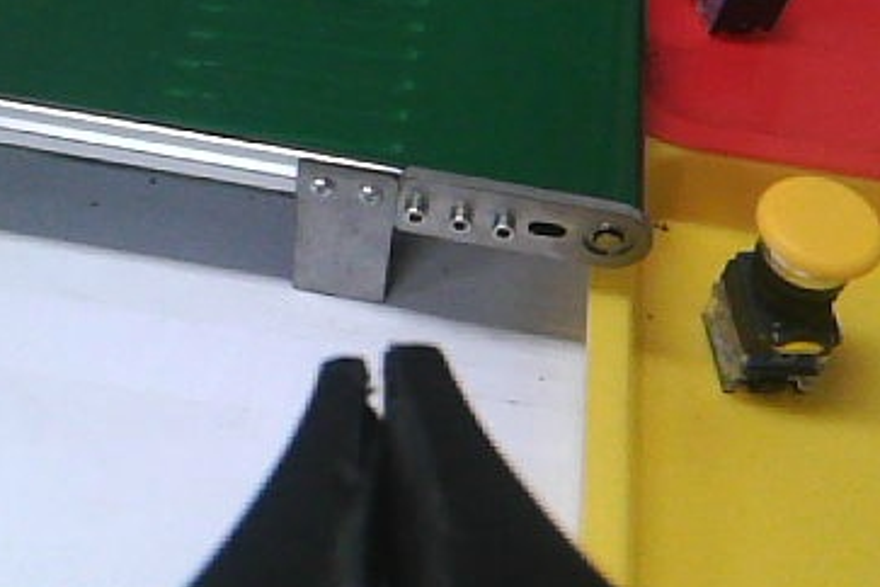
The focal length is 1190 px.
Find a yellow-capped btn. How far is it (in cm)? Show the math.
Location: (769, 318)
Endpoints: (742, 383), (840, 186)
Size in the image = √((840 − 742)² + (383 − 186)²) = 220 px
Physical size ≈ 7.4 cm
Depth = focal length × physical size ÷ size in the image = 1190 × 7.4 ÷ 220 = 40.0 cm
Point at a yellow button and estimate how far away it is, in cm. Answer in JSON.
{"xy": [823, 234], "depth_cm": 35.8}
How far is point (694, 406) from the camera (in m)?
0.402
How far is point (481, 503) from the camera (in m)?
0.084
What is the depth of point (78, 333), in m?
0.410
